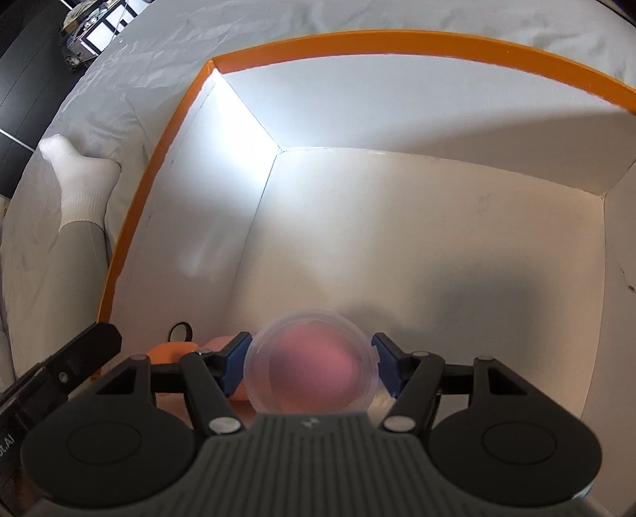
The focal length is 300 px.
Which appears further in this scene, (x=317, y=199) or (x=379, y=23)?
(x=379, y=23)

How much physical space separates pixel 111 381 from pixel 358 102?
0.646 ft

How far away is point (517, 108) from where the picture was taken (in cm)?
12.6

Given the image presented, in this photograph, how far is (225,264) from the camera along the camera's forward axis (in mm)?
224

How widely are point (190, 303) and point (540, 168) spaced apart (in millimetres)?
273

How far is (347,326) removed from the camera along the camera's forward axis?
0.131 meters

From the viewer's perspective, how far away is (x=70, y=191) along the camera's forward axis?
314 millimetres

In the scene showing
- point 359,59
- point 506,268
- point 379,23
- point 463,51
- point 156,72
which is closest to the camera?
point 463,51

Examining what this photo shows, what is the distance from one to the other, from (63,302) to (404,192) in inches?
14.52

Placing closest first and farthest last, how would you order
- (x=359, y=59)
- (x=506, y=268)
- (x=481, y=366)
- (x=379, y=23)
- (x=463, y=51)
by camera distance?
1. (x=481, y=366)
2. (x=463, y=51)
3. (x=359, y=59)
4. (x=506, y=268)
5. (x=379, y=23)

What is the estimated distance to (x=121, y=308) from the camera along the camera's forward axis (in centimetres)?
14.0

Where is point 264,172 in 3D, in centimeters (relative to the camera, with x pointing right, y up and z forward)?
(-4.3, 8.3, 24.5)

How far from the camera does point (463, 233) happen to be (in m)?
0.190

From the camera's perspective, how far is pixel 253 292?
23.0 cm

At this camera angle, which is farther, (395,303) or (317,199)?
(317,199)

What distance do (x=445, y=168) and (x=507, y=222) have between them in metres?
0.062

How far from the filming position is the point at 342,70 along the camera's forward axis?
0.148m

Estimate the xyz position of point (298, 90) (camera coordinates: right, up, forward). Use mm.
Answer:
(-11, 119, 174)

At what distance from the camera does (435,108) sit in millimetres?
156

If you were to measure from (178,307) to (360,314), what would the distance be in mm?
123

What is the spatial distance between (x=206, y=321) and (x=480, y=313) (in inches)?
7.66

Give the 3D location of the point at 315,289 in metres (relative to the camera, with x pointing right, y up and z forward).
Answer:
(0.000, -0.015, 0.215)

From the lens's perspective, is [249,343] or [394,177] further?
[394,177]
